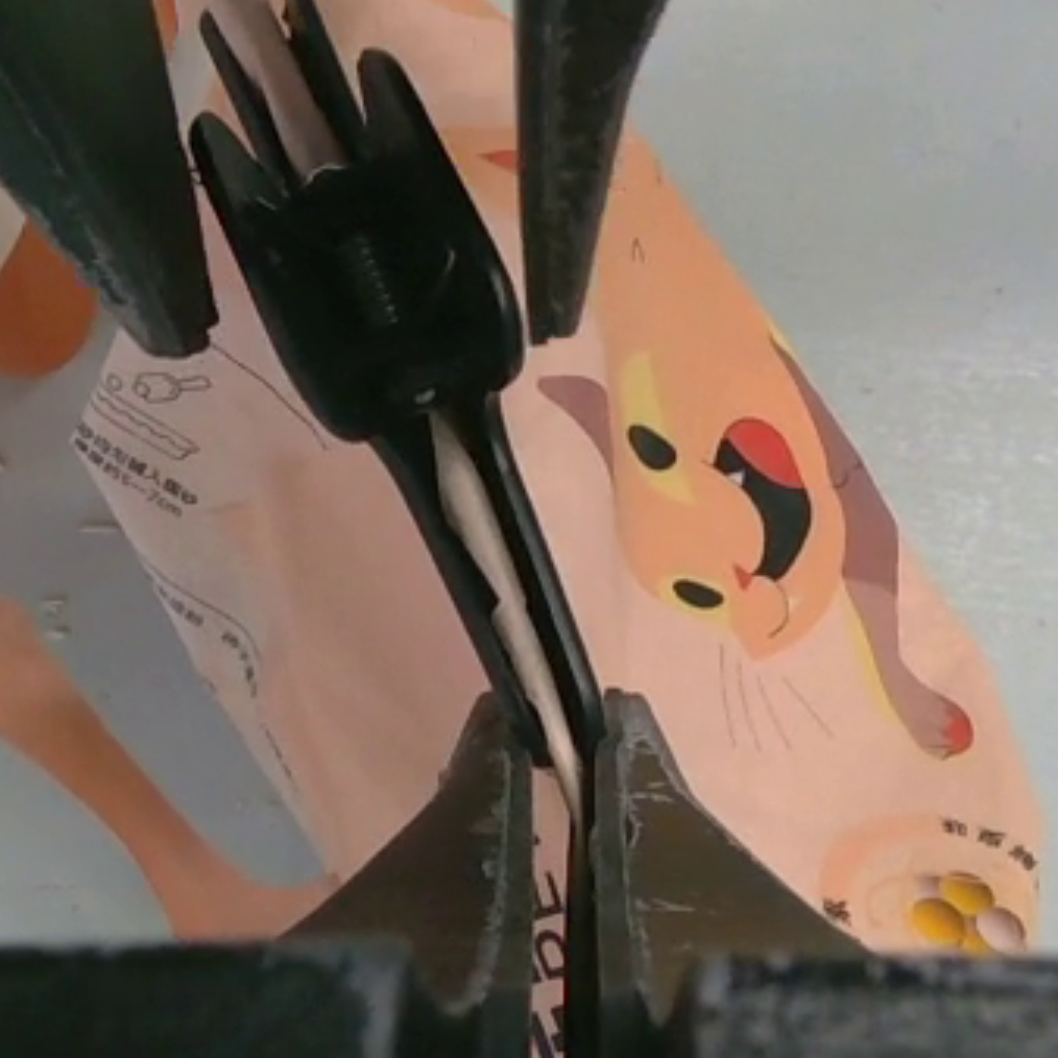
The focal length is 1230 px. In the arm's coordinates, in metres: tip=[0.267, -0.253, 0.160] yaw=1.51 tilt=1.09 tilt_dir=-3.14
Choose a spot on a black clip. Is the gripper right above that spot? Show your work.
Black clip: at (377, 280)
Spot straight below the gripper: (584, 690)
Gap right in the picture ≈ -0.015 m
Gap up in the picture ≈ 0.038 m
Picture right, in the arm's axes = (cos(yaw), sin(yaw)) = (cos(1.51), sin(1.51)) = (0.061, 0.998)
Picture up, in the arm's axes = (-sin(yaw), cos(yaw)) = (-0.998, 0.061)
Move = gap right × picture right + gap up × picture up = -0.015 × (0.061, 0.998) + 0.038 × (-0.998, 0.061) = (-0.039, -0.013) m
New position = tip + move = (0.267, -0.253) + (-0.039, -0.013) = (0.228, -0.266) m
Distance to move = √((-0.039)² + (-0.013)²) = 0.041 m
Lined up (within 0.02 m)? 0.041 ≥ 0.02, so no
